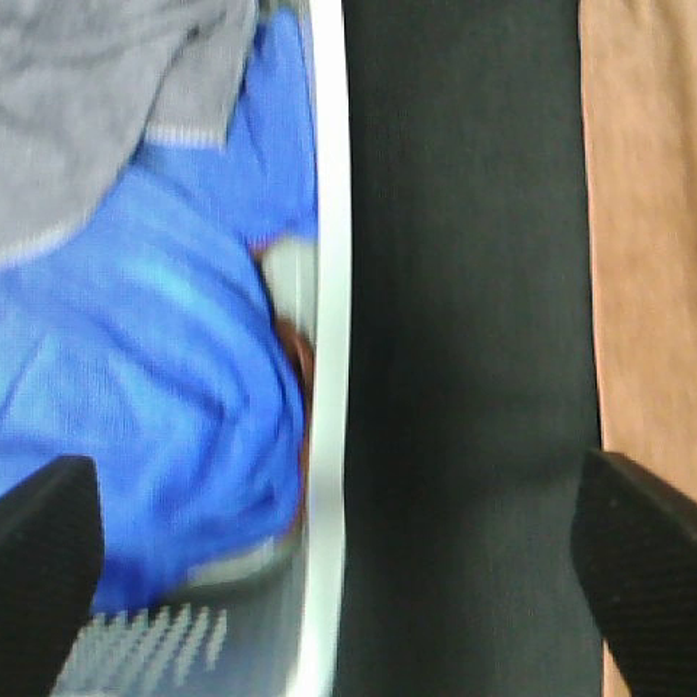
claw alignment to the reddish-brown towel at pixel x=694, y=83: 209 millimetres to the right, 50 millimetres up
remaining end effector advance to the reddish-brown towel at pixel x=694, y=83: 331 millimetres
